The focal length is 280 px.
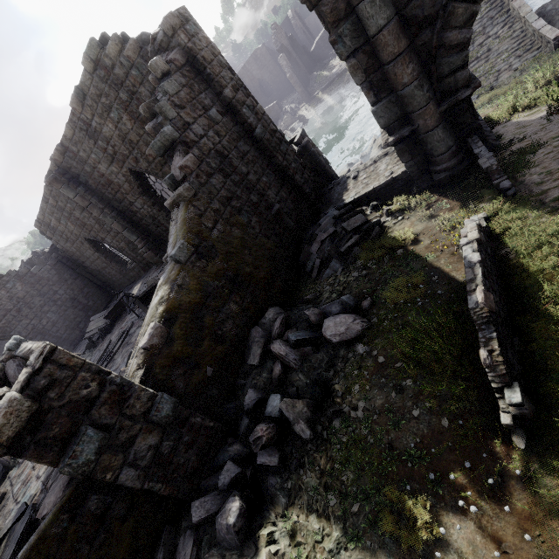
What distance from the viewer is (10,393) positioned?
12.1ft

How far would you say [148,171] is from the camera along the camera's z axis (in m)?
12.3

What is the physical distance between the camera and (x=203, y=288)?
6.68 metres

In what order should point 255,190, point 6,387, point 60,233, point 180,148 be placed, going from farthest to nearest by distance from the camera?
point 60,233
point 255,190
point 180,148
point 6,387

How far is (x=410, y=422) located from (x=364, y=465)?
0.90m

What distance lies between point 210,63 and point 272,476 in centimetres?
1086

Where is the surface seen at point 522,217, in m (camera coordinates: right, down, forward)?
(4.26, -1.09, 4.89)

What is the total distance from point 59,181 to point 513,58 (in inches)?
852

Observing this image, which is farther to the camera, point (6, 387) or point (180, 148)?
point (180, 148)

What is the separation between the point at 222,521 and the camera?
416cm

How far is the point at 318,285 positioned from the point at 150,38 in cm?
871

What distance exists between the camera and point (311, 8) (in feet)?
19.7

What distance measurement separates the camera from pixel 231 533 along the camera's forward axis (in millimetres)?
4066

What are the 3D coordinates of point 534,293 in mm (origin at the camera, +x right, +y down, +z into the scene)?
(3626, 193, 3980)

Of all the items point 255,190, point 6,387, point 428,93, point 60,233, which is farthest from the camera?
point 60,233

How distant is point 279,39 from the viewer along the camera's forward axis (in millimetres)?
34031

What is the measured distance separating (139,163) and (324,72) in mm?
34010

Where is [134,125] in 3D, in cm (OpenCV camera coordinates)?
(-560, -594, 1077)

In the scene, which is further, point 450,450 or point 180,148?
point 180,148

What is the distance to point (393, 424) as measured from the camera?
4.14 meters

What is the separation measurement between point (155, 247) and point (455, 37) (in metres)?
15.4

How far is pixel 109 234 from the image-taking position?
56.0ft

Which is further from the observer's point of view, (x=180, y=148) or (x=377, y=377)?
(x=180, y=148)
